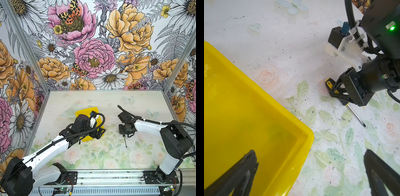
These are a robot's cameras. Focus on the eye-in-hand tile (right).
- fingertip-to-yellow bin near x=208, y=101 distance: 229 millimeters
